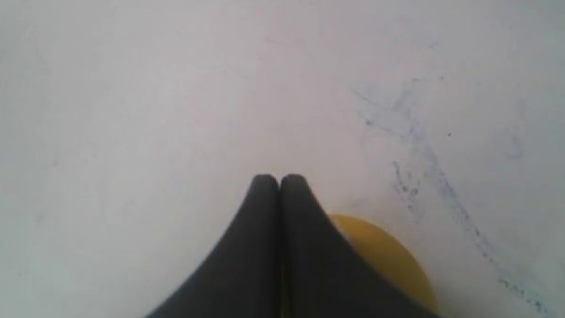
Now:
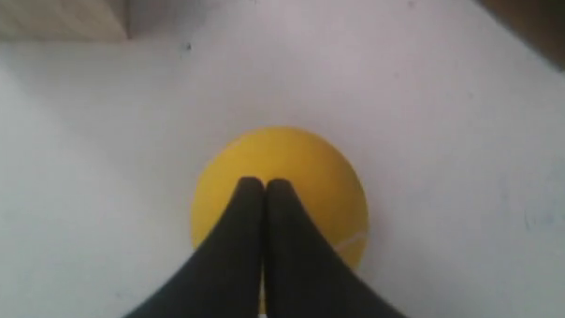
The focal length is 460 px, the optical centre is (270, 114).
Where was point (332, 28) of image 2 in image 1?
out of view
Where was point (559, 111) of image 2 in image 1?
out of view
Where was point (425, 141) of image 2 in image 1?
out of view
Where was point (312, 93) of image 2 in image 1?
out of view
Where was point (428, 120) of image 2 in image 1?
out of view
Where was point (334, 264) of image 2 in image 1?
on the gripper
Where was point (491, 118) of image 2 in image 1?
out of view
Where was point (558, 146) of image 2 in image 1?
out of view
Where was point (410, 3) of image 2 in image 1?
out of view
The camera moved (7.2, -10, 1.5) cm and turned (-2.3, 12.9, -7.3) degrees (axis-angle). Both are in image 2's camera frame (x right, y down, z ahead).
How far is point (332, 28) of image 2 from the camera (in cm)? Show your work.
Same point in image 1: out of view, so can't triangulate
Depth by eye ≈ 20.6 cm
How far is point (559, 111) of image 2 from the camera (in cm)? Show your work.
Same point in image 1: out of view, so can't triangulate
Depth by eye ≈ 20.7 cm
